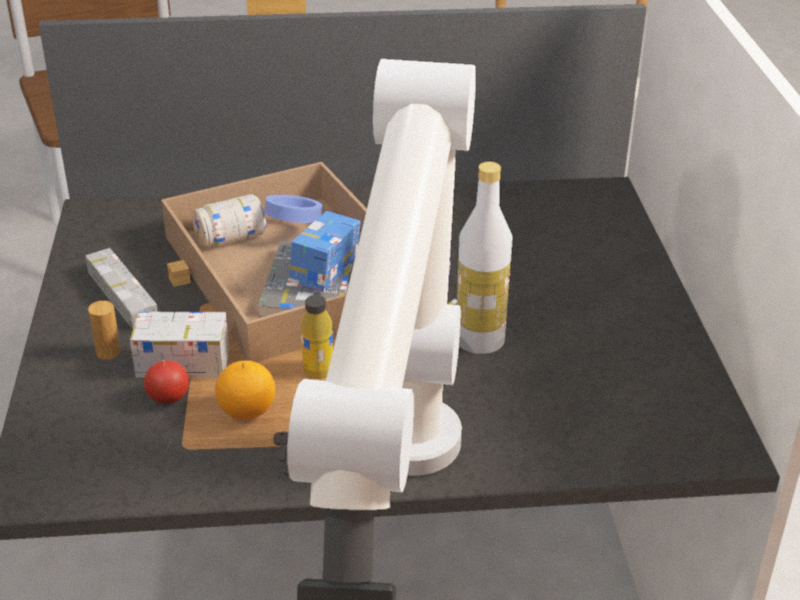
Q1. whats closer to the camera the key seen at (281, 442) or the surface at (506, 182)
(A) the key seen at (281, 442)
(B) the surface at (506, 182)
A1. A

Q2. whats closer to the camera the surface at (424, 329) or the box seen at (181, 342)
(A) the box seen at (181, 342)
(B) the surface at (424, 329)
A2. B

Q3. whats closer to the camera the surface at (350, 184) or the surface at (214, 289)
(A) the surface at (350, 184)
(B) the surface at (214, 289)
A3. B

